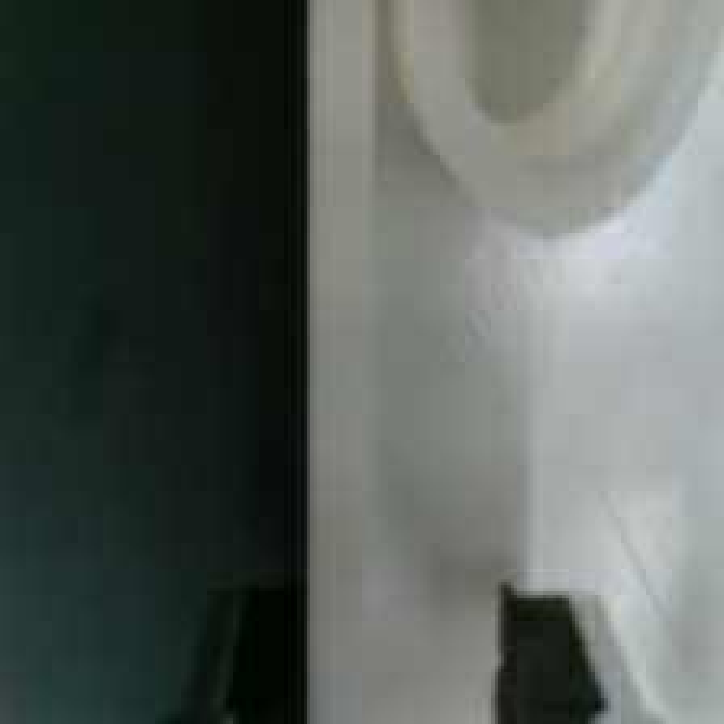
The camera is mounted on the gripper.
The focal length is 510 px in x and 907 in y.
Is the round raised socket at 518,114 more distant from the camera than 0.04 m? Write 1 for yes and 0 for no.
1
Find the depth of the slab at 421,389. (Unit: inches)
around 3.5 in
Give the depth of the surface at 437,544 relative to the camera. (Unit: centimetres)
around 9.4 cm
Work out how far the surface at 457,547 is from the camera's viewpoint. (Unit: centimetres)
around 9.4 cm
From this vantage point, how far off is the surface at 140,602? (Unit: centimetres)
around 9.6 cm
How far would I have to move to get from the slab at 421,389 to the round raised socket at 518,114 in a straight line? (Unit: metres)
around 0.030 m
